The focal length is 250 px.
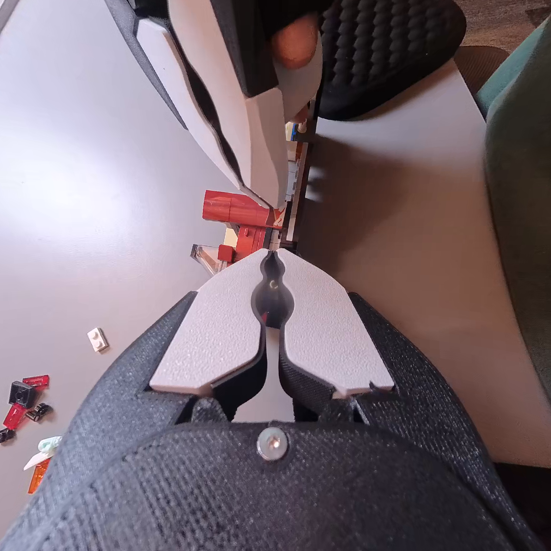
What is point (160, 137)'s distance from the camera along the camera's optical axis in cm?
23.5

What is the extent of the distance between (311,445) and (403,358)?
3.8 cm

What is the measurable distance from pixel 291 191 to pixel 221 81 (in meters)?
0.073

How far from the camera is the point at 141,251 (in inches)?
8.28

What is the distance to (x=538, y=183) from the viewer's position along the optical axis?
0.563 feet

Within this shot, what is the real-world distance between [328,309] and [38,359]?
0.749 ft

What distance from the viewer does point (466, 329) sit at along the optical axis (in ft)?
0.625

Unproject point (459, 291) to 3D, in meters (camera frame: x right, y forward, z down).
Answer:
(0.142, 0.197, 0.011)

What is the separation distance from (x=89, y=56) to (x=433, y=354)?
42.8cm

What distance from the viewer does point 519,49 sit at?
219mm

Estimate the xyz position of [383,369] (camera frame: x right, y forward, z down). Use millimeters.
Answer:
(29, 70, 25)

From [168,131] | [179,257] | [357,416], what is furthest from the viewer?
[168,131]

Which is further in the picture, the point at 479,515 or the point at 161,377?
the point at 161,377

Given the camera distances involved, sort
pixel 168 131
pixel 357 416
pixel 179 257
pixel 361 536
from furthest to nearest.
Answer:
pixel 168 131, pixel 179 257, pixel 357 416, pixel 361 536

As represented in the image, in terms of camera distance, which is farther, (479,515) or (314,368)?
(314,368)

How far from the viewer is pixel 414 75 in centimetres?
23.3

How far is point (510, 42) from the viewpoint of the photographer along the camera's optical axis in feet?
3.858

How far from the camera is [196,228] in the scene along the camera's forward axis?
0.214 metres

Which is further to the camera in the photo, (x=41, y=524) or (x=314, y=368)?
(x=314, y=368)

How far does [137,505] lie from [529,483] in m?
0.228

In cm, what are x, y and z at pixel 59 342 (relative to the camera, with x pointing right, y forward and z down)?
(-16.5, 19.5, 5.0)

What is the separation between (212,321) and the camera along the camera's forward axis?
83 mm

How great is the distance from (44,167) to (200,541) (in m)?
0.310
